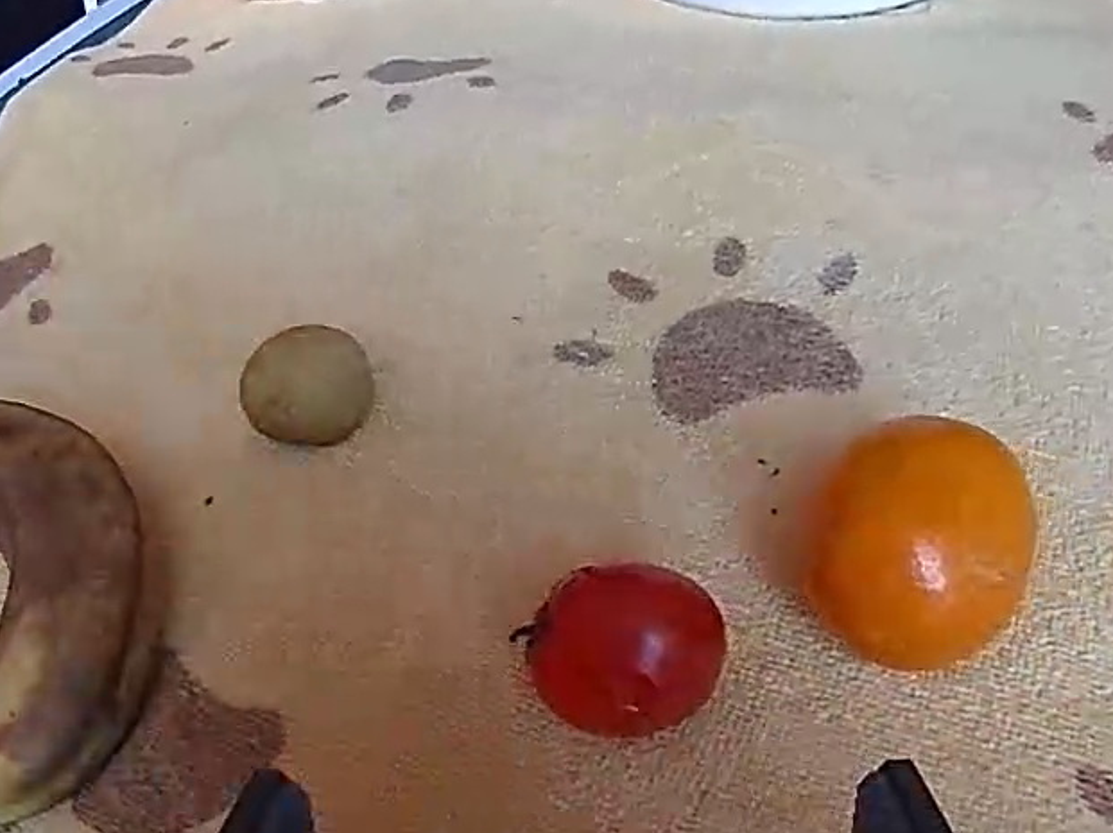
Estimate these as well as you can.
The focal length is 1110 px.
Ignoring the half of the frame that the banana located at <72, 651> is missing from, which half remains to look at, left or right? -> left
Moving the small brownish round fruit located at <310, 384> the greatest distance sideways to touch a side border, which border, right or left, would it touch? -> right
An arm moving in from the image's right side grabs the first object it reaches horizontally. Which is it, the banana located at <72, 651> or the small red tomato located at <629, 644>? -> the small red tomato
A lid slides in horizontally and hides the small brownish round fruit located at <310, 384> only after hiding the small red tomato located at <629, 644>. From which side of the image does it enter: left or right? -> right
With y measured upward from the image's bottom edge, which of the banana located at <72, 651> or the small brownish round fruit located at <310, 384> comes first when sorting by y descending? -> the small brownish round fruit
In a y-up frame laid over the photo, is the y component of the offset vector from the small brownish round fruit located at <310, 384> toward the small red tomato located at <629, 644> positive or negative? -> negative
